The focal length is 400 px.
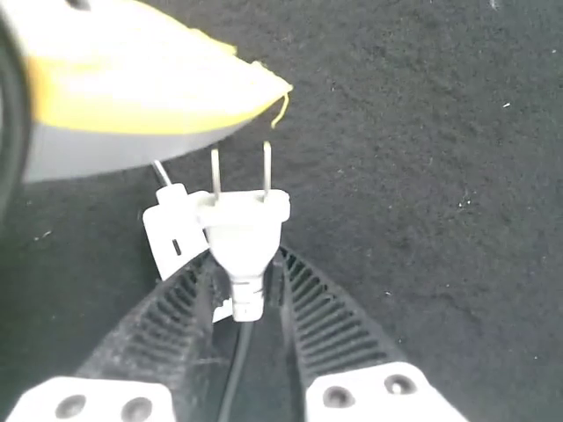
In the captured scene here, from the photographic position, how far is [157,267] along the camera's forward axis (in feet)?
0.512

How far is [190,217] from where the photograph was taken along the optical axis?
0.160 m

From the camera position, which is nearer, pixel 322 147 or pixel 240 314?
pixel 240 314

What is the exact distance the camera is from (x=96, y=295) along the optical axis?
0.529ft

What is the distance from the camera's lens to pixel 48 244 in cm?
16.1

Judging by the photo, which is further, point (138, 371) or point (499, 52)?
point (499, 52)

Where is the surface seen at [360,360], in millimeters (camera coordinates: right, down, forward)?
(18, 33, 84)

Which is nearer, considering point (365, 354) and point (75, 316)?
point (365, 354)

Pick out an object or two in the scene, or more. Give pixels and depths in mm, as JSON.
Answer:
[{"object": "white two-prong plug", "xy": [242, 220], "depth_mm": 109}]

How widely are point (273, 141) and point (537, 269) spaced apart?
15.1 centimetres

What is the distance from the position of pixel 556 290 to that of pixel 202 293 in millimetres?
195

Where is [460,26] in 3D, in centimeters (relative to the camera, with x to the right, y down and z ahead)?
(10.4, -10.1, 22.7)

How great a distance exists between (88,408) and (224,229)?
55mm

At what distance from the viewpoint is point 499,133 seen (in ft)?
0.716

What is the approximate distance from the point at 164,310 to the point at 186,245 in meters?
0.063

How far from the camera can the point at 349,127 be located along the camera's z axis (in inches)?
7.85

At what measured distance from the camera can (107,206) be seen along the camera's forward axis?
0.168 metres

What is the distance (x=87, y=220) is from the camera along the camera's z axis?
0.165 metres
